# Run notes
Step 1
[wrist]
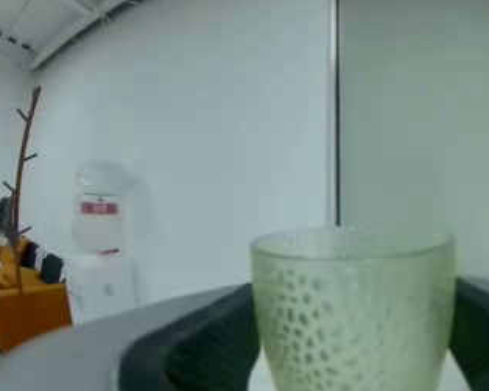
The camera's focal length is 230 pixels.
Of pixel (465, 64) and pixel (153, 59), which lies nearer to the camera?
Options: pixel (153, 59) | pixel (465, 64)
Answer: pixel (465, 64)
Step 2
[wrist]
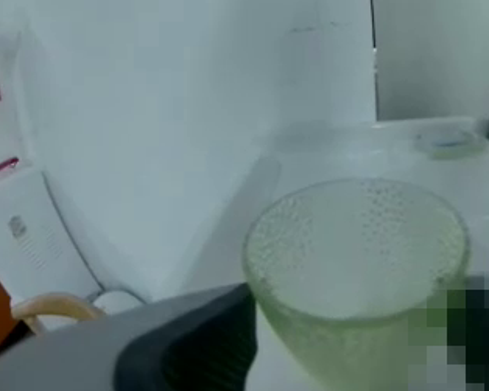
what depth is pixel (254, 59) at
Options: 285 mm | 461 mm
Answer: 461 mm
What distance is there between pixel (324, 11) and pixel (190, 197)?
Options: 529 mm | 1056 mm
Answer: 529 mm
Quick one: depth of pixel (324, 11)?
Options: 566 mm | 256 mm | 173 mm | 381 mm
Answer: 381 mm
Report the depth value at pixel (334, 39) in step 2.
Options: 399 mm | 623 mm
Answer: 399 mm
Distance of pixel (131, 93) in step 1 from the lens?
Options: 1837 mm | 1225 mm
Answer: 1837 mm
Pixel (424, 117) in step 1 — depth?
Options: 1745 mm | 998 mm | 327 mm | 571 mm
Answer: 998 mm
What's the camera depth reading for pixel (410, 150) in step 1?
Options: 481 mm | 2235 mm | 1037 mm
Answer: 1037 mm
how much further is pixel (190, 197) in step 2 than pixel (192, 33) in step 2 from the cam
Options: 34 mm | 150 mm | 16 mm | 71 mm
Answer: 150 mm
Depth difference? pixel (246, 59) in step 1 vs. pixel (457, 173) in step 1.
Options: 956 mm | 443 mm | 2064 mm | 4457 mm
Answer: 443 mm
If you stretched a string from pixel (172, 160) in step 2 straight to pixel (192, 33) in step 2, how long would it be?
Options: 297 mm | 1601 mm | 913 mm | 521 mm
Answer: 297 mm
